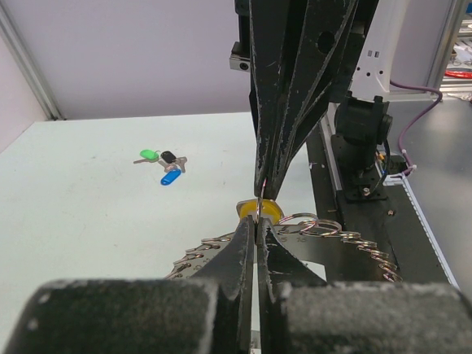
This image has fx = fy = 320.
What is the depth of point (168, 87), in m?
0.843
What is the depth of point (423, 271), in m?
0.431
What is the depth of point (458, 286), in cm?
41.4
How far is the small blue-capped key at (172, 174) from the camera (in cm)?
67.0
